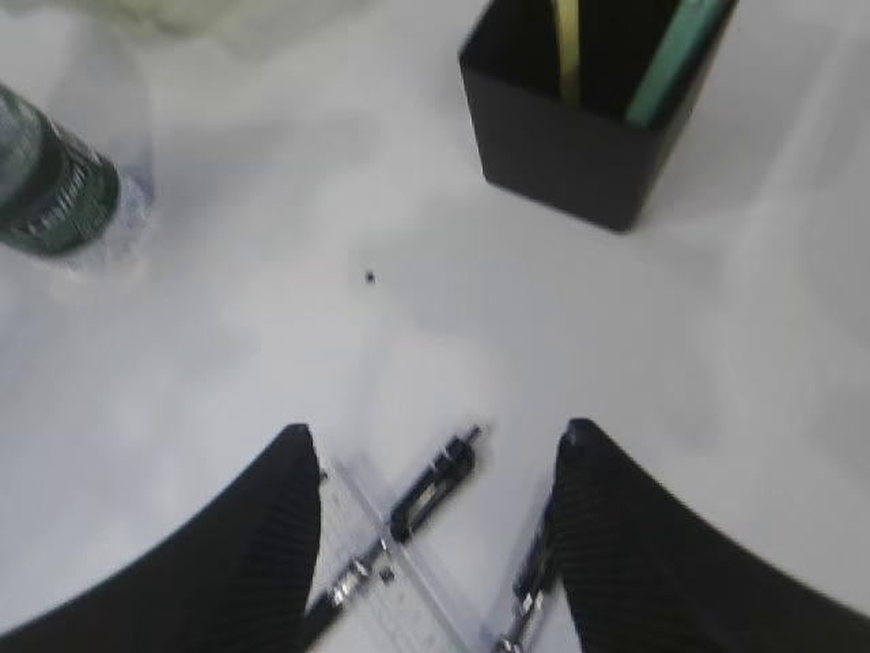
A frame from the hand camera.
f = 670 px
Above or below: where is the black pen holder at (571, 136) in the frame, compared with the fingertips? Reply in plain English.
The black pen holder at (571, 136) appears above the fingertips in the frame.
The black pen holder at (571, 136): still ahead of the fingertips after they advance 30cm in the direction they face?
no
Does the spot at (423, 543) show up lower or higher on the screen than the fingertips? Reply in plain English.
The spot at (423, 543) is lower in the image.
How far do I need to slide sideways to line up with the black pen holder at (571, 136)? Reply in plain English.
Centering the tool tip on the black pen holder at (571, 136) calls for a sideways translation of 2.0in right.
